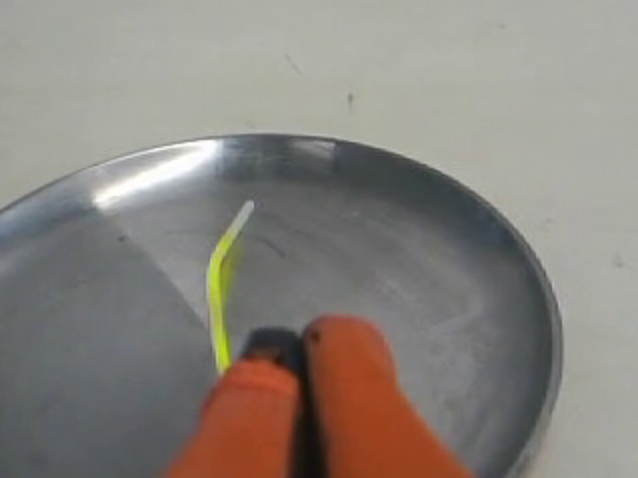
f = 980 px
> From the camera's point of view, is the plate located at (21, 399) more than 60 cm away? Answer in JSON.
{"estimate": false}
> Does the spot at (25, 73) lie farther from the camera than the stick located at (221, 287)? Answer in JSON.
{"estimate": true}
> Range to the spot at (61, 233), in centimetres? Answer in JSON.
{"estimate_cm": 44.5}
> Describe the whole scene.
A shiny grey metal plate sits on a pale surface with a few small dark marks. A thin, bent, bright yellow piece with a whitish tip lies on the plate. Two blurry orange gripper fingers reach in from the bottom of the view.
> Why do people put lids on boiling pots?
A lid traps heat and steam, so the water boils faster.
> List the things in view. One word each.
plate, strip, gripper, table
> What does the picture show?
An orange-tipped gripper is over a round metal plate that holds a thin, bent yellow strip with a whitish end.
> Is the spot at (569, 57) at less than 100 cm from the camera? Answer in JSON.
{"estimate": true}
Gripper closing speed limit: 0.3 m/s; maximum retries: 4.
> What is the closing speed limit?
0.3 m/s
